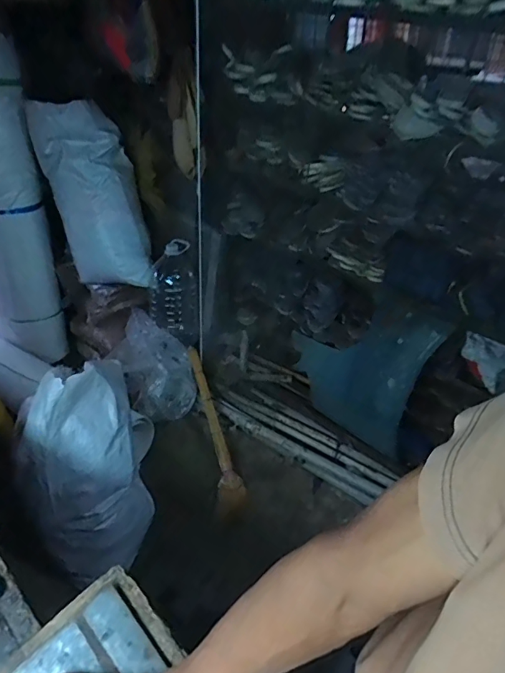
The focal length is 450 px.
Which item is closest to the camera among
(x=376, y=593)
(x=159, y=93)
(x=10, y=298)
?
(x=376, y=593)

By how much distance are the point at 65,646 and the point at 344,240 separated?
1.204 metres

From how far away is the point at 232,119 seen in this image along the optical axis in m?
1.378

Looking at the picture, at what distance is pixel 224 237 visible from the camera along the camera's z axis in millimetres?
1632

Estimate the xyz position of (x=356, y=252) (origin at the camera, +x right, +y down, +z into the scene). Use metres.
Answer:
(0.320, -0.261, 1.397)

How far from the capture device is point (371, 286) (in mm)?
1434

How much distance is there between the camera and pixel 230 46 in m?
1.260

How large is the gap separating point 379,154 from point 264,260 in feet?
1.903

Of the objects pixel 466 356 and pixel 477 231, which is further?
pixel 466 356

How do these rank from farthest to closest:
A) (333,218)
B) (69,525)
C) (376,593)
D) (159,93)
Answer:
1. (159,93)
2. (333,218)
3. (69,525)
4. (376,593)

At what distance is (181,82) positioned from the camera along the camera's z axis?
1387 mm

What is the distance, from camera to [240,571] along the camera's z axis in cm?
143.4

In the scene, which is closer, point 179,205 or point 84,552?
point 84,552

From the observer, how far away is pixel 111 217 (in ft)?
5.788

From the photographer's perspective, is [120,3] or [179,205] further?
[179,205]

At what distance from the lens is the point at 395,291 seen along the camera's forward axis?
1.399 metres

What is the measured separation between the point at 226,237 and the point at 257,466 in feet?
2.802

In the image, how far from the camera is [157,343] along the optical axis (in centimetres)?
173.5

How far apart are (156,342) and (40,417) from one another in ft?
2.115

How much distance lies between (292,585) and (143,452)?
4.895ft

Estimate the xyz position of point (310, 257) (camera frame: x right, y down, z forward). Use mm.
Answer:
(190, -260, 1493)

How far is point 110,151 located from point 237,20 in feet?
2.372

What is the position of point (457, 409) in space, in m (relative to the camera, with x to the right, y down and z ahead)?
(0.678, 0.240, 1.499)
